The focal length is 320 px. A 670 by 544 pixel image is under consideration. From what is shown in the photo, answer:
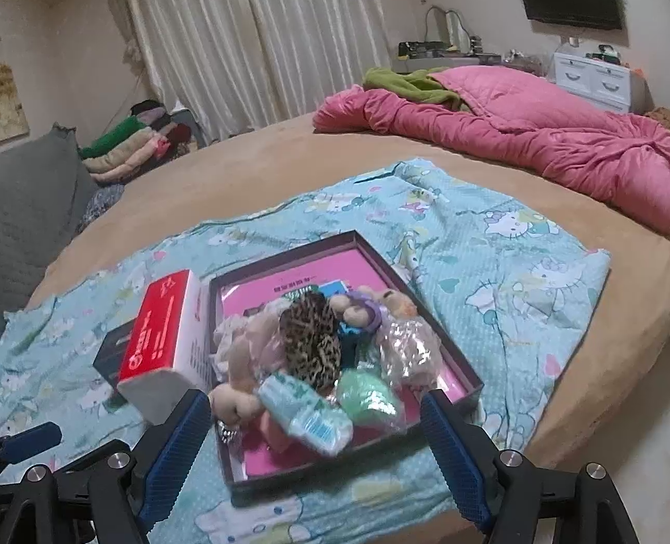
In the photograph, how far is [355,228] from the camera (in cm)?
53.9

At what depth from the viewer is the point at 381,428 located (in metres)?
0.220

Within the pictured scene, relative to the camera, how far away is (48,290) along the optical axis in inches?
25.94

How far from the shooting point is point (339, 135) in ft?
3.652

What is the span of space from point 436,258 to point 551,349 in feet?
0.659

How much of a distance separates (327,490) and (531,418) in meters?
0.184

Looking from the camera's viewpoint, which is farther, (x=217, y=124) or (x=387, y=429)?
(x=217, y=124)

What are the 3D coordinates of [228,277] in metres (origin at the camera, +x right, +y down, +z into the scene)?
(-0.151, 0.006, 0.440)

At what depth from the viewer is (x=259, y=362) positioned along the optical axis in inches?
10.09

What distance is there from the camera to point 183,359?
0.877 feet

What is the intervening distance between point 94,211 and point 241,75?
74.24 inches

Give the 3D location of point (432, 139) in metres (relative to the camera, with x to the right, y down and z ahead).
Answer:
(0.277, -0.384, 0.835)

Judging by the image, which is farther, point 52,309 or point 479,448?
point 52,309

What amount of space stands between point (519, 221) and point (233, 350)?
1.484ft

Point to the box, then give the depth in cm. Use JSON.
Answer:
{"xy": [460, 362], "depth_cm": 26.4}

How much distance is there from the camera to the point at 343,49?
8.334 ft

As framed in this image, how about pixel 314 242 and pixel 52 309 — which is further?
pixel 52 309

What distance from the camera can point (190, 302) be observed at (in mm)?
342
